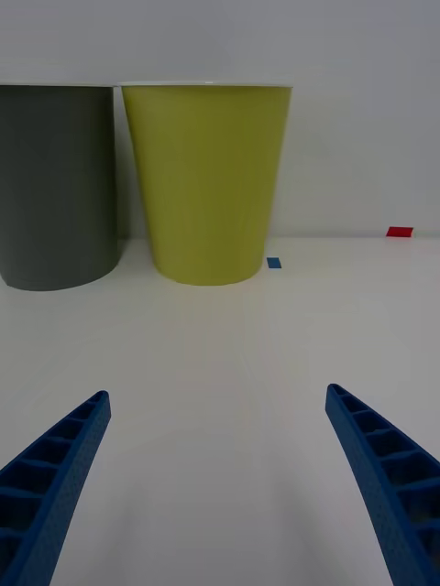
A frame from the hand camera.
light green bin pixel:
column 205, row 183
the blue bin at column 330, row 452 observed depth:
Can't see any blue bin
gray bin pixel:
column 55, row 183
